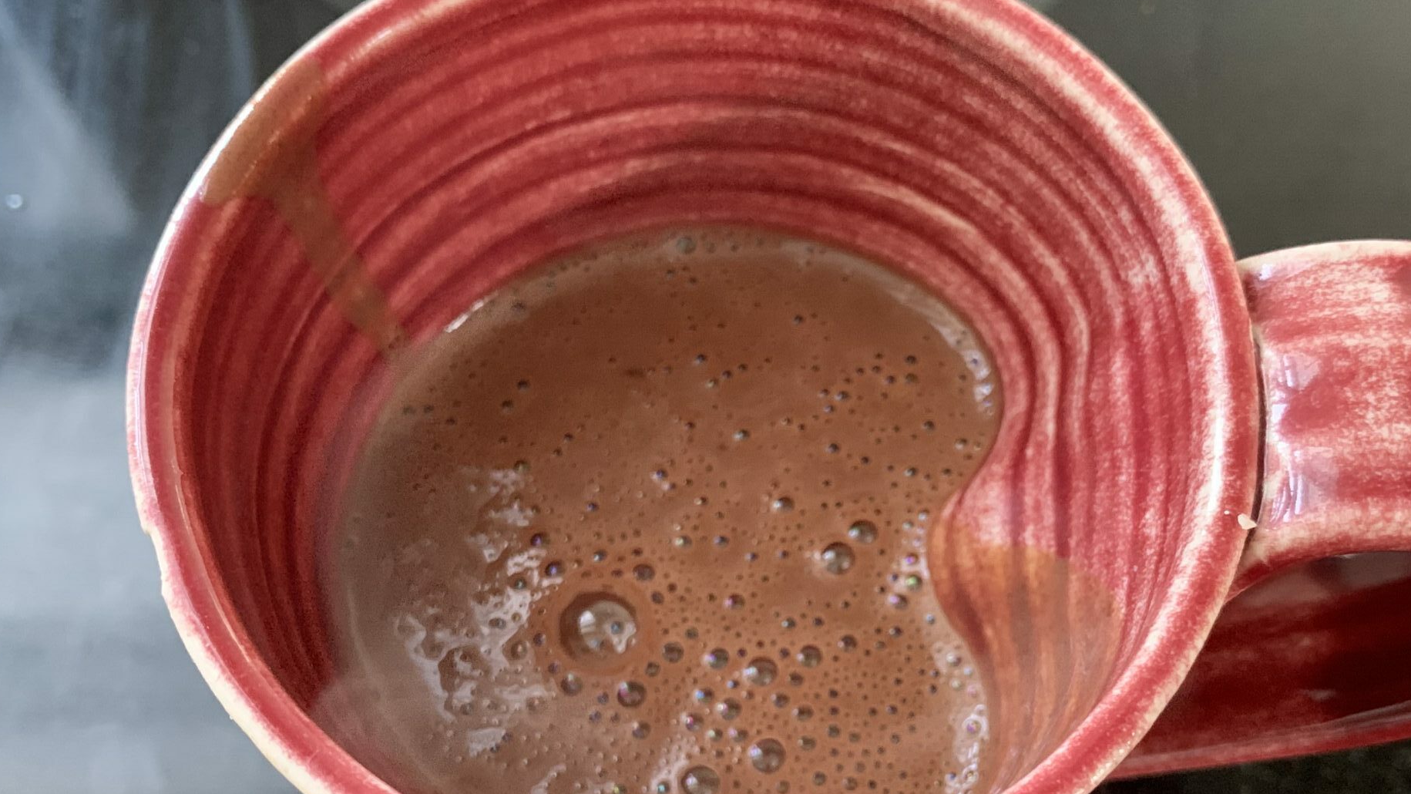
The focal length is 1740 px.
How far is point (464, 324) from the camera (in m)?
0.19
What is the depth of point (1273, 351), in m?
0.14
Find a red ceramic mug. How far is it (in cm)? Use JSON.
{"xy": [1088, 280], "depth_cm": 16.2}
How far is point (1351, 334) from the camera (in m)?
0.14
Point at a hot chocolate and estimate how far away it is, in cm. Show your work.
Position in the image: (670, 559)
Endpoints: (398, 784), (960, 322)
Apparent size = √((960 − 398)² + (784 − 322)²) = 728 px
Physical size ≈ 7.4 cm
Distance = focal length × physical size ÷ apparent size = 1740 × 7.4 ÷ 728 = 17.7 cm
